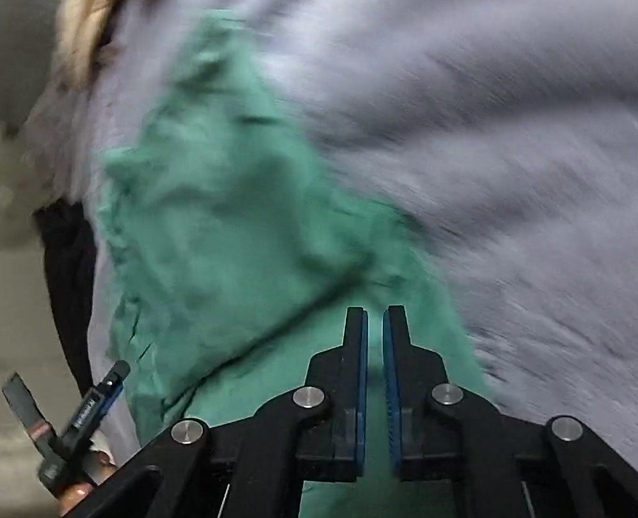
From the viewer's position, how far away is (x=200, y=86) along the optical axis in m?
0.239

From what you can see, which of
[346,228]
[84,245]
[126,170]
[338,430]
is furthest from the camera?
[84,245]

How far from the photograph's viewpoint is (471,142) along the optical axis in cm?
12.3

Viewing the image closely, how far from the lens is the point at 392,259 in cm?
14.9

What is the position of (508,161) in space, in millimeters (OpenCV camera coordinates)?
(61, -31, 114)

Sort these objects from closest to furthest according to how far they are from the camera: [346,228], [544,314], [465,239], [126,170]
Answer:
[544,314] → [465,239] → [346,228] → [126,170]

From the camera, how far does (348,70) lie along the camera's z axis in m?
0.157

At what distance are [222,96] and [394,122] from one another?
127 mm

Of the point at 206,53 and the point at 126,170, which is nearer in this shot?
the point at 206,53

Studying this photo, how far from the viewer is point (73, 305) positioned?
26.34 inches

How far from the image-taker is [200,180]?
0.781ft

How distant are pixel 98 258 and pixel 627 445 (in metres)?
0.657

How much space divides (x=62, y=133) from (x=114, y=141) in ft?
2.811

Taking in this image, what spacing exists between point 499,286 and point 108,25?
0.823 metres

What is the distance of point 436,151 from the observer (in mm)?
134

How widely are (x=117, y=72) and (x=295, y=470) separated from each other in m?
0.655

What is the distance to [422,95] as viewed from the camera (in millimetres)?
131

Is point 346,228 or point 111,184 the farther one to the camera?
point 111,184

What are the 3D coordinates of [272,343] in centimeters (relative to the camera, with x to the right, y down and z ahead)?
(-2.6, 4.6, 21.0)

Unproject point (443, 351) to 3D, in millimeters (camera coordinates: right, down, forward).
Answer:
(43, 33, 129)

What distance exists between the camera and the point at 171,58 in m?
0.317

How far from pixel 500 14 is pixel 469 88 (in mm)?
29

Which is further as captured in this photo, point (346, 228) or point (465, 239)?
point (346, 228)
